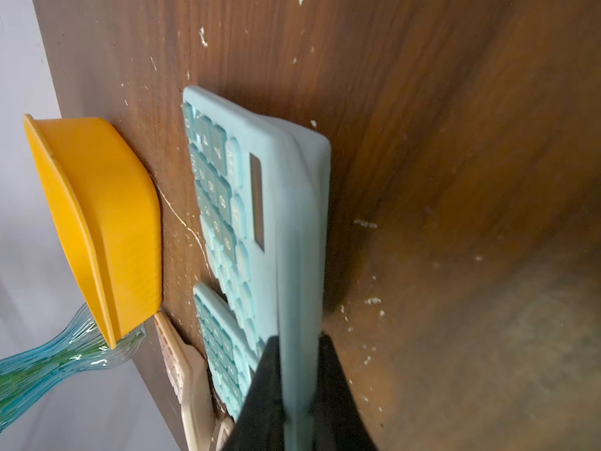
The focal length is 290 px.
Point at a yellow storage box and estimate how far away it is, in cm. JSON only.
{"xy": [96, 181], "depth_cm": 23.2}
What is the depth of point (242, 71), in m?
0.14
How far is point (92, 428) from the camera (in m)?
0.67
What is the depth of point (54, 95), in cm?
45.3
